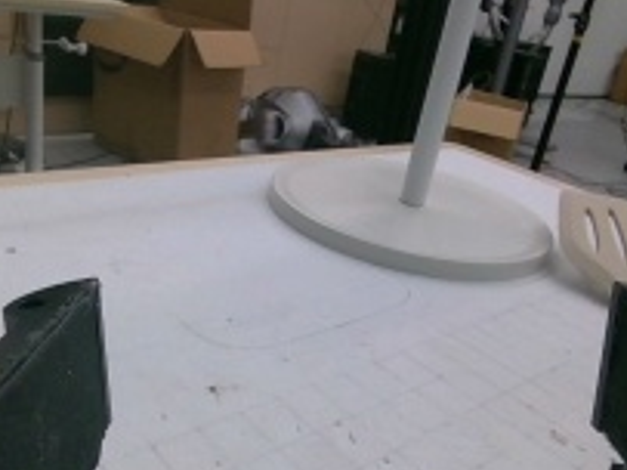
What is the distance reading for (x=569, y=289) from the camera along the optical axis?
0.437 meters

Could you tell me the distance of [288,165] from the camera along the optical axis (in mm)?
541

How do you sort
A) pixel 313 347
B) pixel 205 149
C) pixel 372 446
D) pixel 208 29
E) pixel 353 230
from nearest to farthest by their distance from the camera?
pixel 372 446, pixel 313 347, pixel 353 230, pixel 208 29, pixel 205 149

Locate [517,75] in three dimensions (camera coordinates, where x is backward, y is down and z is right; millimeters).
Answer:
(-3707, -845, 1087)

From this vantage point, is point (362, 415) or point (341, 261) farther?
point (341, 261)

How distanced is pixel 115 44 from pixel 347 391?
220.3cm

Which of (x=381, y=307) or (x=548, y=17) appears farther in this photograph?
(x=548, y=17)

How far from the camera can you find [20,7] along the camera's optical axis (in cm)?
148.2

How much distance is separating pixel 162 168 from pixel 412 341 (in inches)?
10.54

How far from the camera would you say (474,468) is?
0.827 feet

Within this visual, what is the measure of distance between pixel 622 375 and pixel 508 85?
12.648 ft

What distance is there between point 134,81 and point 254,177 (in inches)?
77.86

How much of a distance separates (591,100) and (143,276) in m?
5.263

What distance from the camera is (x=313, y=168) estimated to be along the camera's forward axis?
0.546 meters

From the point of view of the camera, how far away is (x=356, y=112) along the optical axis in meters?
3.229

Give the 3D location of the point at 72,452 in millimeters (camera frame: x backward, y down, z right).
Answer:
(-85, 29, -32)

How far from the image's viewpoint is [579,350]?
0.357 meters

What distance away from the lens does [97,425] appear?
3.70 inches

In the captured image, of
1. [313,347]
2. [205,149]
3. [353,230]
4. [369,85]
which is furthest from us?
[369,85]

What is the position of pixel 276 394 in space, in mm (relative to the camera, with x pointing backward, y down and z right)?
(-274, 66, -16)

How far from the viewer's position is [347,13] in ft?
10.778

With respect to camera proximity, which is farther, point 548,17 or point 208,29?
point 548,17

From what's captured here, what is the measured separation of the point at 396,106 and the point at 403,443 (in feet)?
4.569
